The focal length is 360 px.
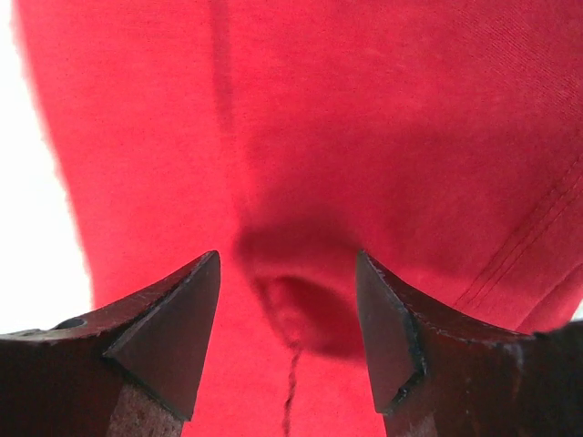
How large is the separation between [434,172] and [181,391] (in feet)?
0.38

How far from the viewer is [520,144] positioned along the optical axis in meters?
0.13

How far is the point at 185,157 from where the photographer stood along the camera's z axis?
158 millimetres

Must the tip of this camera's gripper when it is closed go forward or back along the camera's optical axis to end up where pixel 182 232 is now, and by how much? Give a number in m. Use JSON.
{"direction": "forward", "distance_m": 0.022}

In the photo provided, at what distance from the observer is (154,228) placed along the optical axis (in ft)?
0.57

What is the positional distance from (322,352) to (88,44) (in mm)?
177

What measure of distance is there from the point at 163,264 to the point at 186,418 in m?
0.09

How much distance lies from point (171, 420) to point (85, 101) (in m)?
0.14

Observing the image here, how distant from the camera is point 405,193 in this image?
0.14 metres

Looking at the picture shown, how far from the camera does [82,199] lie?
0.18 metres

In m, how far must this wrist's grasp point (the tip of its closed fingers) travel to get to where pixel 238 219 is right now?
0.03

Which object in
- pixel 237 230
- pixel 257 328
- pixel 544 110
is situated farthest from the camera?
pixel 257 328

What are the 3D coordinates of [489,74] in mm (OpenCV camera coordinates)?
(66, -50, 124)

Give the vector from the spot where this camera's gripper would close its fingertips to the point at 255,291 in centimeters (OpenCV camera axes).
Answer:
(-1.6, 1.9, 2.7)

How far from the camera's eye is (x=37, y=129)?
0.580 ft

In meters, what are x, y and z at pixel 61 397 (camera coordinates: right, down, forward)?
(-0.038, 0.029, 0.057)

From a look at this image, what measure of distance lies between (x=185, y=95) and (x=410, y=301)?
0.390 feet

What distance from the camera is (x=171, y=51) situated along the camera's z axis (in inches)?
5.59

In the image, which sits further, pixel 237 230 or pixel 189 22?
pixel 237 230

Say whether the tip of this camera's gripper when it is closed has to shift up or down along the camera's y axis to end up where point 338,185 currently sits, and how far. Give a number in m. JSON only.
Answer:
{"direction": "up", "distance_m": 0.031}

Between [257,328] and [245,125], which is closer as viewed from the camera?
[245,125]

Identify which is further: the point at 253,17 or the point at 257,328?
the point at 257,328

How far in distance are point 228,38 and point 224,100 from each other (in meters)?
0.02

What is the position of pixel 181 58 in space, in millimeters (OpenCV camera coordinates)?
(-47, -63, 142)

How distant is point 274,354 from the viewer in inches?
7.54

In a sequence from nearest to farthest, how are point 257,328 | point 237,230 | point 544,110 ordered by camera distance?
point 544,110 < point 237,230 < point 257,328

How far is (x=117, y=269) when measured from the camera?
0.19 m
